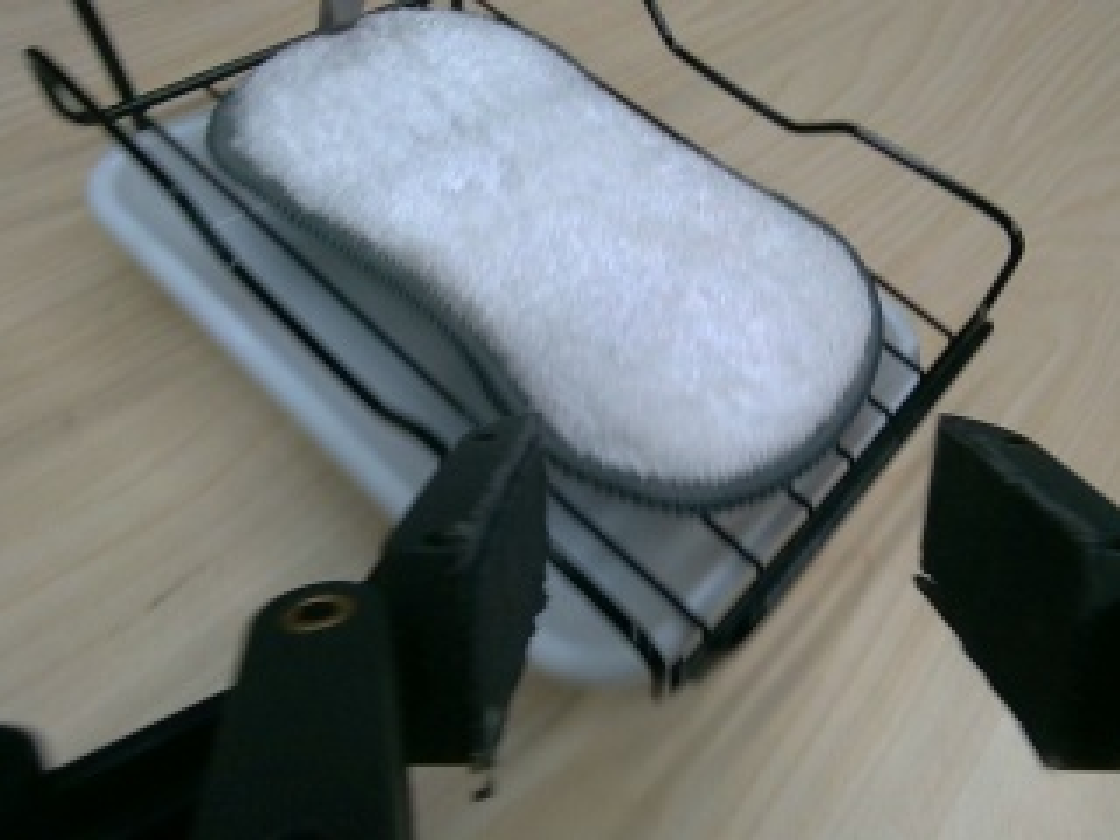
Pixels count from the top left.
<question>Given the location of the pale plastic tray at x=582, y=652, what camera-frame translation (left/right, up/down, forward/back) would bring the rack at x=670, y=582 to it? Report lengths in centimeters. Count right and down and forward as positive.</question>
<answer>[-1.6, 0.6, -3.1]</answer>
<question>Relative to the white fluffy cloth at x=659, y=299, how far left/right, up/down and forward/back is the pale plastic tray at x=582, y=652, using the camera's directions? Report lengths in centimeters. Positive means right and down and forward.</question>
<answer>[-1.4, 6.8, -1.8]</answer>
